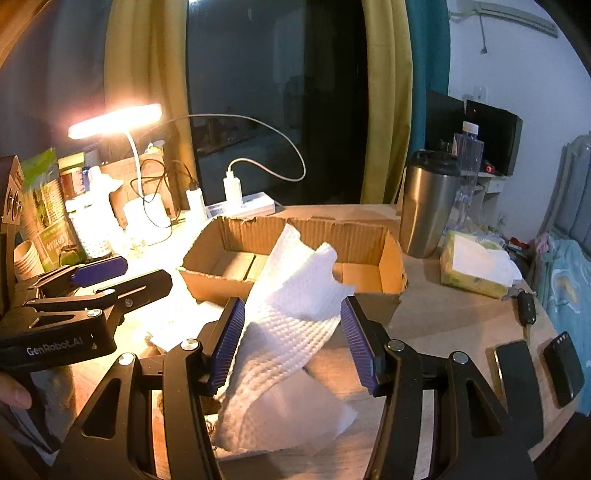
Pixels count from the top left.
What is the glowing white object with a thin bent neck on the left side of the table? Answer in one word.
Lamp
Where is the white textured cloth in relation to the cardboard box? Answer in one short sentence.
The white cloth is in front of the cardboard box.
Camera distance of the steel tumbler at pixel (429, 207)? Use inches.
Approximately 11.5 inches.
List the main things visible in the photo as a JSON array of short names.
["desk lamp", "curtains", "window", "cardboard box", "white cloth", "metal canister", "plastic bottle", "pack of tissues", "table", "cables", "black gripper", "monitor"]
